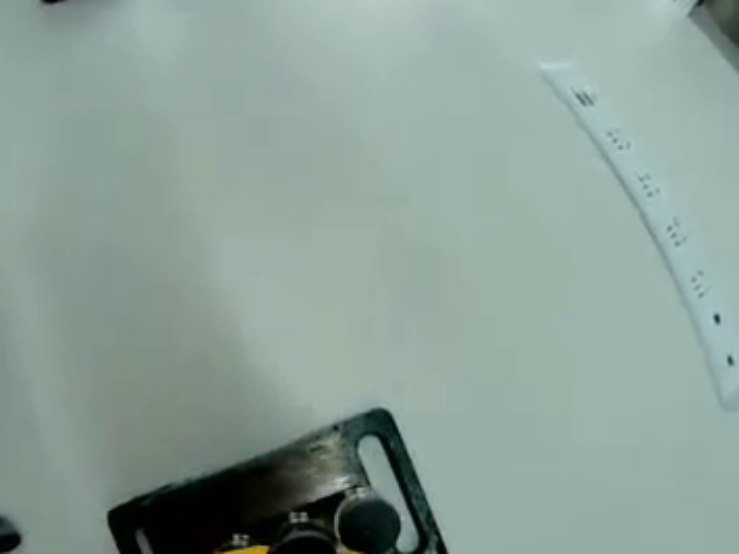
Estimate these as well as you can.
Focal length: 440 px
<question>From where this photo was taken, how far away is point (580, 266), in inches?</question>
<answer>approx. 9.8in</answer>
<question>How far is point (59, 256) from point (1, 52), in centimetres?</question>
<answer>approx. 23.6cm</answer>
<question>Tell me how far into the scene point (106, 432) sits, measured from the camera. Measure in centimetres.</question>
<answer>approx. 16.3cm</answer>
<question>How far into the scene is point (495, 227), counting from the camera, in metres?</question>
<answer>approx. 0.245m</answer>
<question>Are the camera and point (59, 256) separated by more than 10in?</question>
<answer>no</answer>
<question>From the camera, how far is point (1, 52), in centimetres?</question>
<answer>approx. 23.7cm</answer>
